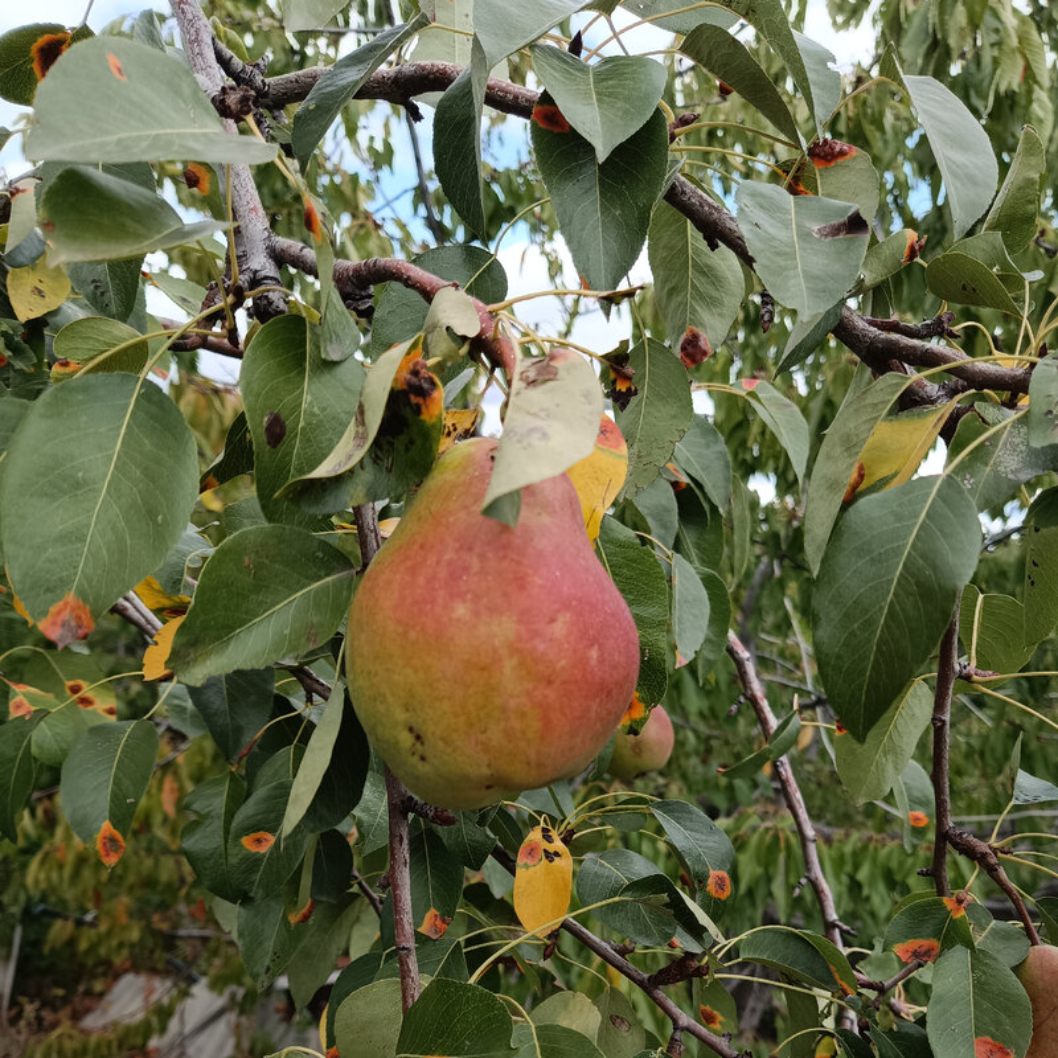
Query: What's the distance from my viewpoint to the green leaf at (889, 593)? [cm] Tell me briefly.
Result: The green leaf at (889, 593) sits about 41.2 centimeters away.
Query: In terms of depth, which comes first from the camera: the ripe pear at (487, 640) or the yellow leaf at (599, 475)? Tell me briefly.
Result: the ripe pear
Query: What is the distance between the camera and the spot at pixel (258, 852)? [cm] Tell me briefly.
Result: The depth is 58.8 centimeters.
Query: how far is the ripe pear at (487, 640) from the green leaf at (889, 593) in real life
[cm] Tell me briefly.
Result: I get 11.4 centimeters.
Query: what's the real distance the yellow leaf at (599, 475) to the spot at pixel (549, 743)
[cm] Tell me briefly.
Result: Approximately 9.6 centimeters.
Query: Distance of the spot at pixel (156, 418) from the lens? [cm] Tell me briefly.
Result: Close to 44.3 centimeters.
